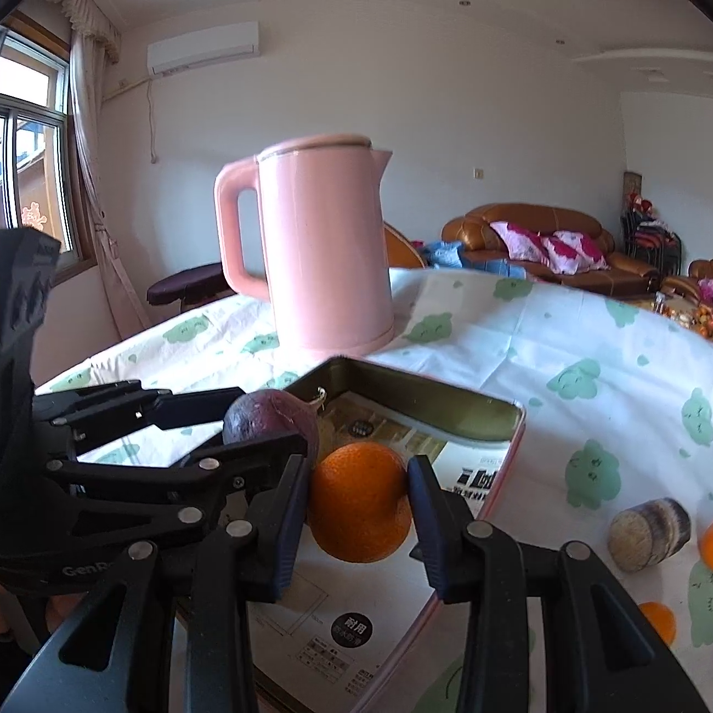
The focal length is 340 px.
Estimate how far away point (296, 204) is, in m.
0.28
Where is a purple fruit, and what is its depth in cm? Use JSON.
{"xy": [265, 412], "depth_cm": 15.2}
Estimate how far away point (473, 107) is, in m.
2.03
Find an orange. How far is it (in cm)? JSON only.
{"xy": [359, 518], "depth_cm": 10.5}
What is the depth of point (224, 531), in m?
0.07
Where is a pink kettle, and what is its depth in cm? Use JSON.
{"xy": [317, 186], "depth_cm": 27.2}
